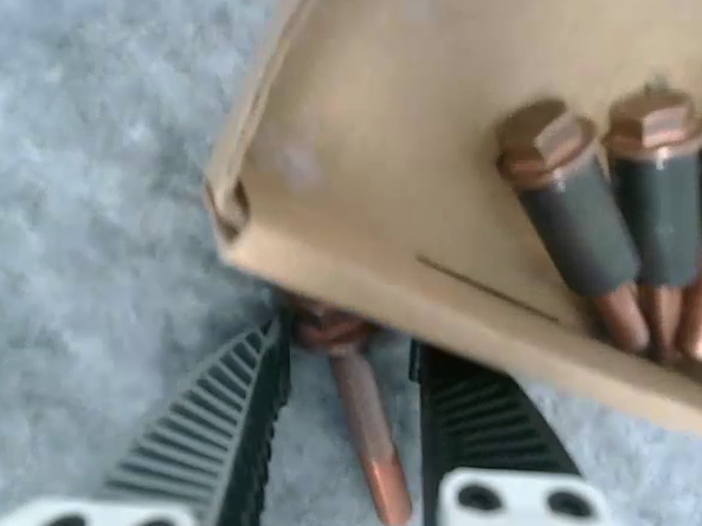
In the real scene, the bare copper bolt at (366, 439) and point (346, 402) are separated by 1.1 cm, point to point.
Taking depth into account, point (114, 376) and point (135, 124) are 5.6 cm apart.
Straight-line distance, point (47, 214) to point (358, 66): 7.1 cm.
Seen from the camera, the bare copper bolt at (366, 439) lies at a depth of 12.9 cm.
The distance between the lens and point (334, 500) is 14.2 cm.
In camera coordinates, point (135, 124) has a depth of 10.9 cm.
